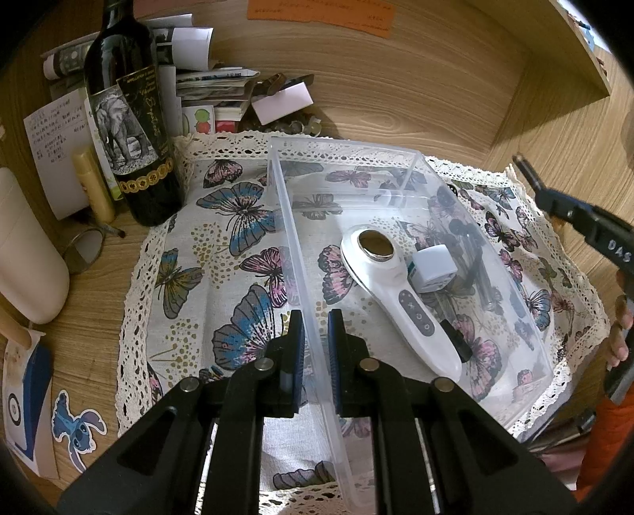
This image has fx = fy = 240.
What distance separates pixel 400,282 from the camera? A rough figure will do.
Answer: roughly 18 cm
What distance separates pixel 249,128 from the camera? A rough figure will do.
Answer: roughly 26 cm
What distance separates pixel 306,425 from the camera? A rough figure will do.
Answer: roughly 13 cm
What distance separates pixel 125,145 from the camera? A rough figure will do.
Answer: roughly 14 cm
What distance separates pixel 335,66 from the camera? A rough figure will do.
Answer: roughly 28 cm
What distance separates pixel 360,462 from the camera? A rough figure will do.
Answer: roughly 12 cm
